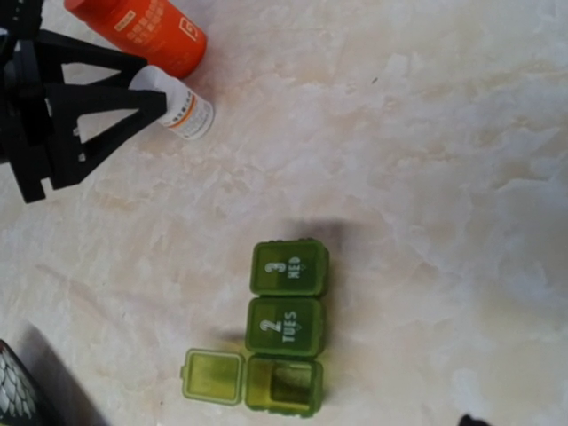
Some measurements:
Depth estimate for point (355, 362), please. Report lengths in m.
Roughly 0.22 m
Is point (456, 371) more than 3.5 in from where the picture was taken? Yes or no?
Yes
